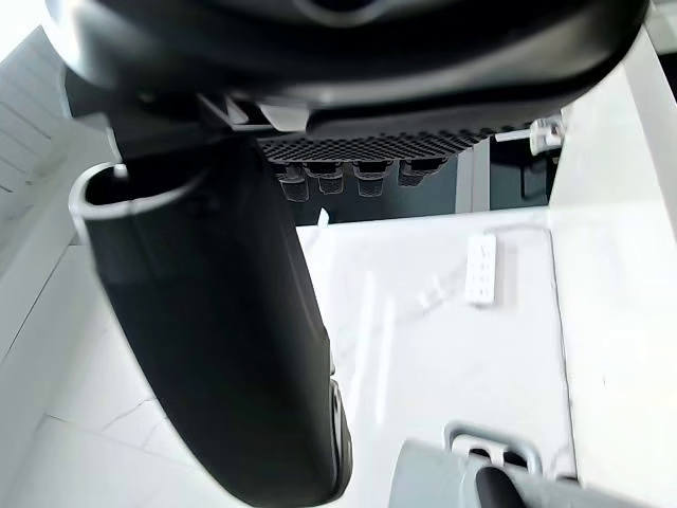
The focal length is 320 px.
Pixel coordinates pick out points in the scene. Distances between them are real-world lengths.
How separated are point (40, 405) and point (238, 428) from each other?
5.943ft

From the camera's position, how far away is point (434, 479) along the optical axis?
0.616ft

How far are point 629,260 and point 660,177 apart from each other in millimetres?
136

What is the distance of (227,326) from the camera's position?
2.10 inches

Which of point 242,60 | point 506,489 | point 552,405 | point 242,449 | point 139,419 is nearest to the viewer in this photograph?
point 242,60

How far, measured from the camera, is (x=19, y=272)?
4.246 feet

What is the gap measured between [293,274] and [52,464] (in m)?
1.730

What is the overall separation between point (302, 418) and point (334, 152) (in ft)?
0.205

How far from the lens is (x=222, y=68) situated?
45 mm

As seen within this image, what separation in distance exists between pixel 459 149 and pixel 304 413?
7.1 cm

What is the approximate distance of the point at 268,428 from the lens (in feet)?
0.210

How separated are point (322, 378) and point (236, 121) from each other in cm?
5.5

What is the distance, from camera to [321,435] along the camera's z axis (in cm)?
7.2

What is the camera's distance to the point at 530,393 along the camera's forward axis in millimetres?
751

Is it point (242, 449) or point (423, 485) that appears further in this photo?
point (423, 485)

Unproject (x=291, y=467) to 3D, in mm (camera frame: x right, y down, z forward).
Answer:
(-12, 46, 71)

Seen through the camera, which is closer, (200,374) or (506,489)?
(200,374)

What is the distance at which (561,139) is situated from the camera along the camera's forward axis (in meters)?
0.782

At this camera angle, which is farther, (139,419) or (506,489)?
(139,419)

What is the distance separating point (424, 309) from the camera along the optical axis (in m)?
0.948

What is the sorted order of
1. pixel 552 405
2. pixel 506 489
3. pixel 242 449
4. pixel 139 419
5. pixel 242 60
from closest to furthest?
pixel 242 60 < pixel 242 449 < pixel 506 489 < pixel 552 405 < pixel 139 419

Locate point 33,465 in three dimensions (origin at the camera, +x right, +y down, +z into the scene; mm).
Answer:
(-1198, 795, 1197)

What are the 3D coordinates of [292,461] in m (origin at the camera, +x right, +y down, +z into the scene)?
(-0.011, 0.045, 0.071)
